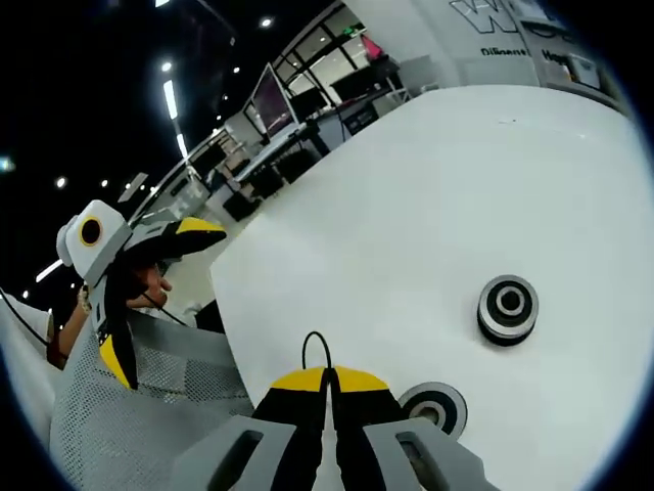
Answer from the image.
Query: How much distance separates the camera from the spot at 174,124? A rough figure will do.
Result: 271 centimeters.
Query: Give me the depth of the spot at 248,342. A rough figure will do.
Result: 22 centimeters.
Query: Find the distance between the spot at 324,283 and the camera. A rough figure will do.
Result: 22 centimeters.
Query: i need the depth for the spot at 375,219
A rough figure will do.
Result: 25 centimeters.
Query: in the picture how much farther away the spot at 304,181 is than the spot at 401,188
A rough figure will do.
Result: 24 centimeters.
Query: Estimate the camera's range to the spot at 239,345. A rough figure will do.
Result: 22 centimeters.
